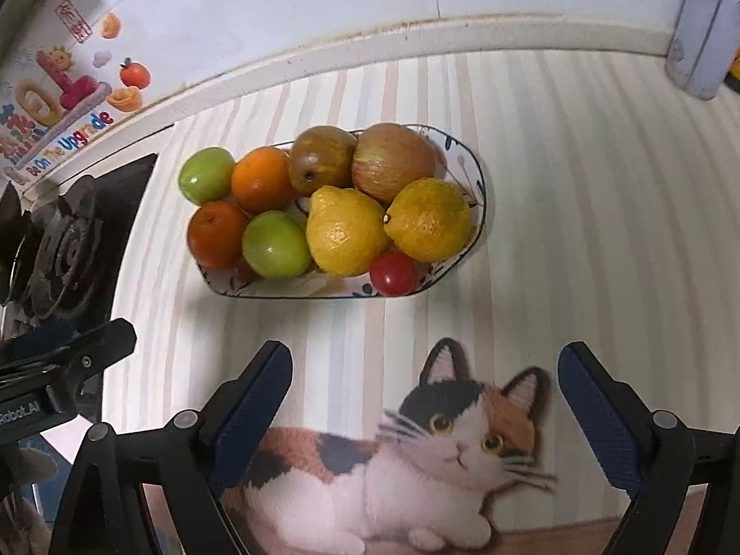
Input: Turn this picture upside down. Is the green fruit at (274, 247) then on the left or right of the red tomato at (392, 272)?
Output: right
Input: To slide the green fruit at (274, 247) until it touches the red tomato at (392, 272), which way, right or left, must the green fruit at (274, 247) be pushed as seen in the image?
Output: right
